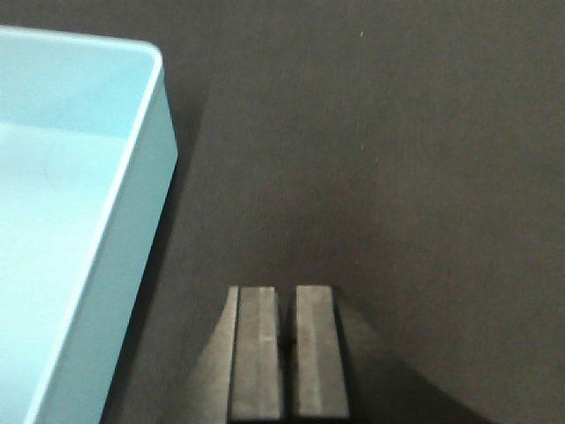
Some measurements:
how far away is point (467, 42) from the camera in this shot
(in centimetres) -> 38.6 cm.
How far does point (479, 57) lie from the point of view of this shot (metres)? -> 0.378 m.
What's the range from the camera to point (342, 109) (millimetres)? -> 356 mm.
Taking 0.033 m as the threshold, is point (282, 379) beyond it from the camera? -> Yes.
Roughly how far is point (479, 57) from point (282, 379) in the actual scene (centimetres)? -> 37.5 cm.
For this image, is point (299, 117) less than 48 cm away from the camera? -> Yes.
